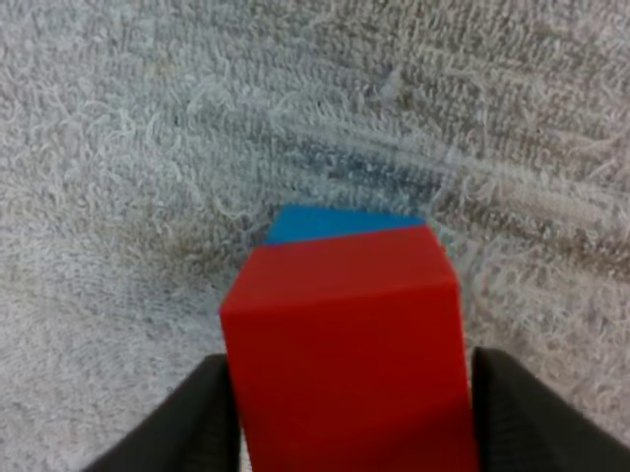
which farther the red cube located at (346,333) vs the spot at pixel (19,57):
the spot at pixel (19,57)
viewer distance to the spot at pixel (182,110):
16.4cm
the blue cube located at (325,222) distance from lens:
16.2cm
3D distance between the spot at pixel (612,393) and the spot at pixel (68,455):
17.3cm
